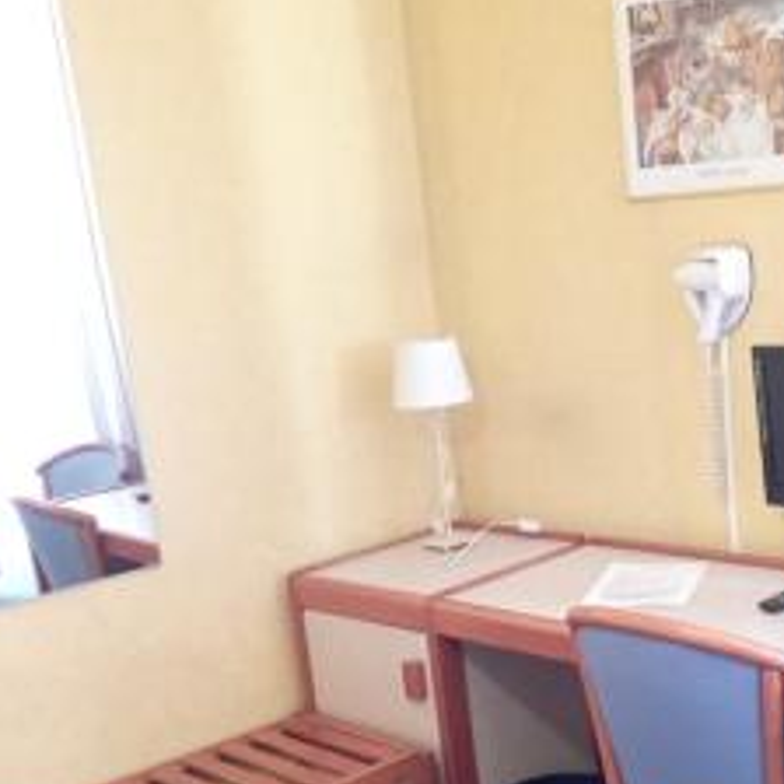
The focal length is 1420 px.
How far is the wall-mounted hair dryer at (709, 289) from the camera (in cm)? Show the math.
Edges: (714, 246), (714, 346)
True size ≈ 19.3 cm
Size in pixels = 346 − 246 = 100 px
Distance from the camera = focal length × true size / size in pixels = 1420 × 19.3 / 100 = 274.1 cm
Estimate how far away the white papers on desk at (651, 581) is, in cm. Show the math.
Edges: (593, 583), (700, 585)
True size ≈ 20.8 cm
Size in pixels = √((700 − 593)² + (585 − 583)²) = 107 px
Distance from the camera = focal length × true size / size in pixels = 1420 × 20.8 / 107 = 276.0 cm
